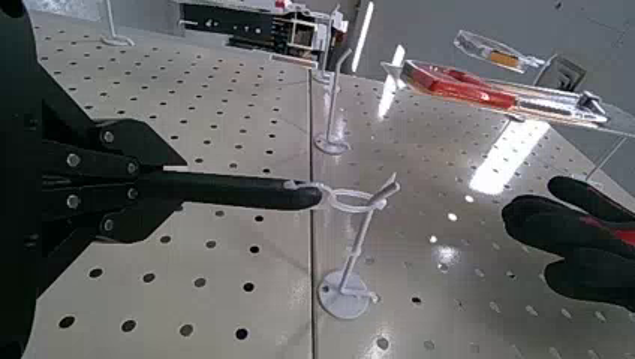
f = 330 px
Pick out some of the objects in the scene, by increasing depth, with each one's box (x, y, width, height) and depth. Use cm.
white plastic stand: [319, 174, 81, 146], 20.4 cm
white plastic stand: [315, 48, 37, 108], 33.8 cm
clear plastic case: [454, 30, 91, 43], 42.4 cm
white plastic stand: [102, 0, 33, 46], 42.9 cm

